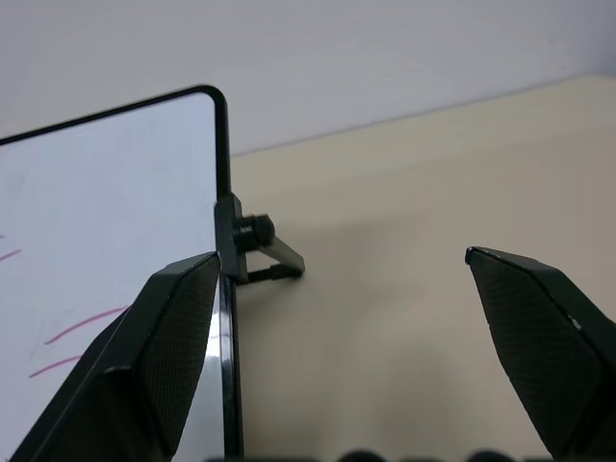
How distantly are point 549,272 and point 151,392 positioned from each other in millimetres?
78

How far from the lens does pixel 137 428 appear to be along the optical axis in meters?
0.064

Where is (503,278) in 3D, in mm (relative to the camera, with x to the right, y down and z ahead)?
(45, 11, 86)

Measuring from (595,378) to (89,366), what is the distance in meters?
0.081

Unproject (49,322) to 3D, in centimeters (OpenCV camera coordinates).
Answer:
(-10.0, 3.7, 14.9)

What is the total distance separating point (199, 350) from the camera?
84 mm

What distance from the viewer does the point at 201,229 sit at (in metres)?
0.150

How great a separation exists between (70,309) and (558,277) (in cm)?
16.2

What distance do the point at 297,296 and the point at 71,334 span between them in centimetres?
13.7

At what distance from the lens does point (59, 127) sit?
6.98 inches

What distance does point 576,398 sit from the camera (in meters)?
0.062

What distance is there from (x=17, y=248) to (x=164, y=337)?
0.460 ft

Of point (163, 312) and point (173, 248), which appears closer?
point (163, 312)

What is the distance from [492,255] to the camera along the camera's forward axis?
0.093 meters

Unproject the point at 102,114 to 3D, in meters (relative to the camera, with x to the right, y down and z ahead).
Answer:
(-0.093, -0.054, 0.175)

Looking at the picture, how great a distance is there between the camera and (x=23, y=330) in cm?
15.0

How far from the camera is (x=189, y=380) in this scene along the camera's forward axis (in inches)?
3.02

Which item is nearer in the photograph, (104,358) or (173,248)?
(104,358)

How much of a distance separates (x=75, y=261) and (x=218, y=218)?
65 mm

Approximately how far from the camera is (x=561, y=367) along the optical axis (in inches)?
2.57
